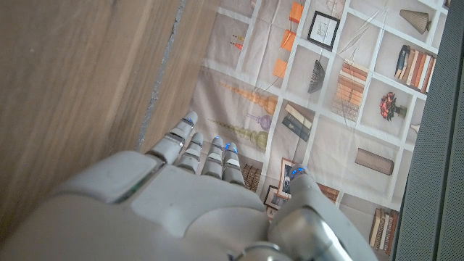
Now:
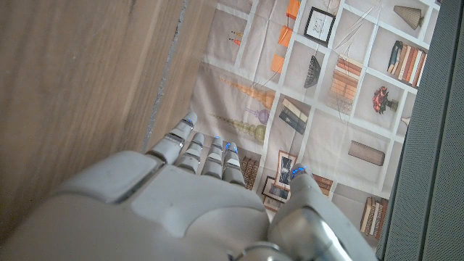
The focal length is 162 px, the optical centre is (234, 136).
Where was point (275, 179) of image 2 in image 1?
[277, 188]
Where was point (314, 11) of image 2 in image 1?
[318, 15]
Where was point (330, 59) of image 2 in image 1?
[334, 63]
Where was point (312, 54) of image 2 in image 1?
[316, 58]
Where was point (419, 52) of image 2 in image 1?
[427, 57]
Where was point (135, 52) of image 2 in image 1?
[122, 50]
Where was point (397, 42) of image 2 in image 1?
[404, 46]
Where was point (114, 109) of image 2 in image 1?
[94, 115]
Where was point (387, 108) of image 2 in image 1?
[395, 114]
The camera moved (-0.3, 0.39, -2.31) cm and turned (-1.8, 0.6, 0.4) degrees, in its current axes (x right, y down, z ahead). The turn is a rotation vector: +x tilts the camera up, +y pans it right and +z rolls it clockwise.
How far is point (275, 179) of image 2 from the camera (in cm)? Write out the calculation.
Match in image 1: (277, 188)
Lens distortion: small
Corrected for the turn = (277, 188) rotated by (1.8, -0.6, -0.4) degrees = (275, 182)
Shift in y = 182 - 179 = 3 px, too small to triangulate
Depth by eye: about 54.3 cm
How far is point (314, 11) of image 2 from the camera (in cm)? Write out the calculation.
Match in image 1: (318, 15)
Lens distortion: small, but non-square pixels can throw off triangulation
Depth by eye: about 56.6 cm
